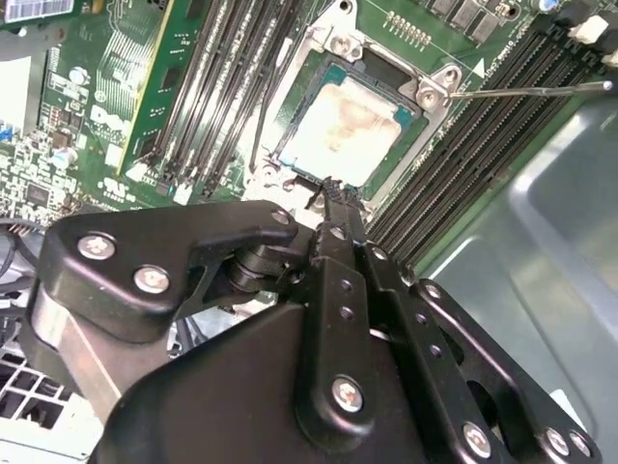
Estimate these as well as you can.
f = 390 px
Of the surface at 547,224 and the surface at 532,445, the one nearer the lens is the surface at 532,445.
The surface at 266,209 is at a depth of 116 mm.
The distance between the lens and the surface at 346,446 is 58 mm.
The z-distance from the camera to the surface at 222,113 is 182 mm.
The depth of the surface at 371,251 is 129 mm.
